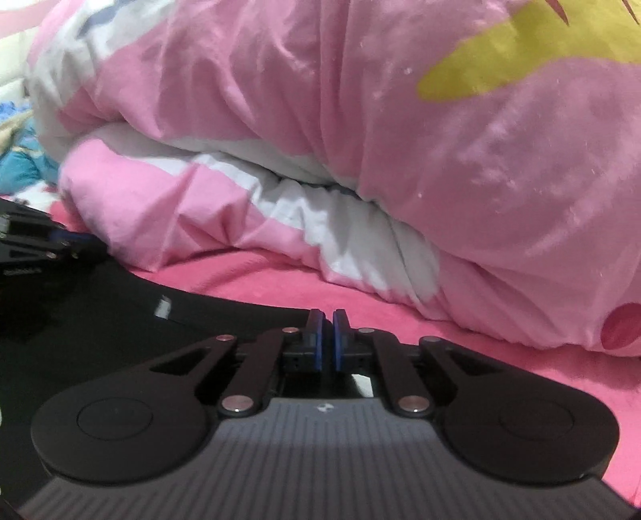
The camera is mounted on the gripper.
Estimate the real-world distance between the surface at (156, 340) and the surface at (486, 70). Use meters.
about 0.214 meters
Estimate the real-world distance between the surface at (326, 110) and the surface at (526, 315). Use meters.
about 0.166 meters
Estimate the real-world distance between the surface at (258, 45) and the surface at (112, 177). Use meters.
about 0.139 meters
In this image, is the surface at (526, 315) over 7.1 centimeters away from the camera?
yes
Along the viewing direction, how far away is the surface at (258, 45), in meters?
about 0.141 meters
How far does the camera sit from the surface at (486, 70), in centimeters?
about 9.9 centimeters
